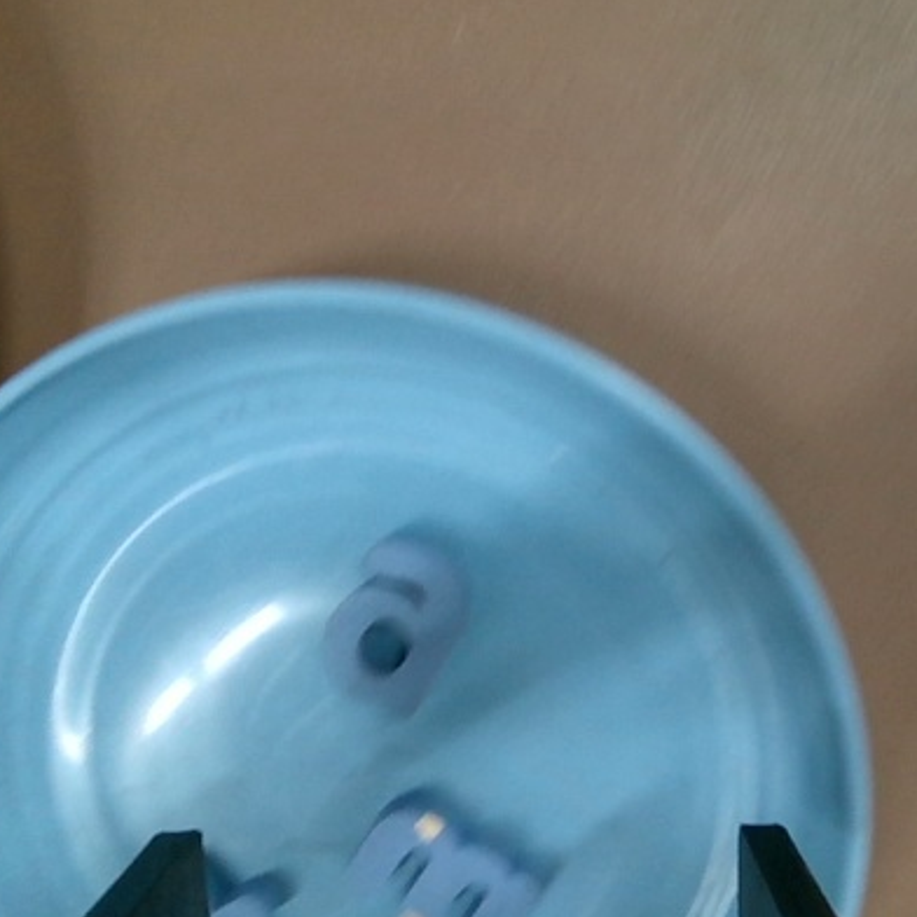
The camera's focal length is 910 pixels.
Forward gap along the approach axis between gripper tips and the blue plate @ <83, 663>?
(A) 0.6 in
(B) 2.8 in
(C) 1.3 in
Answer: C
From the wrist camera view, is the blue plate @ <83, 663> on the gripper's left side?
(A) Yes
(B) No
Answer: A
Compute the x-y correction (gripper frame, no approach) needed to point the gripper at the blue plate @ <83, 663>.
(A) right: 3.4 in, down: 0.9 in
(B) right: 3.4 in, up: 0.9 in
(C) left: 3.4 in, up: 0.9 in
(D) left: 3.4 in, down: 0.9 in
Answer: C
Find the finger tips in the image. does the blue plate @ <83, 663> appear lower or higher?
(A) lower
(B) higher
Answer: B
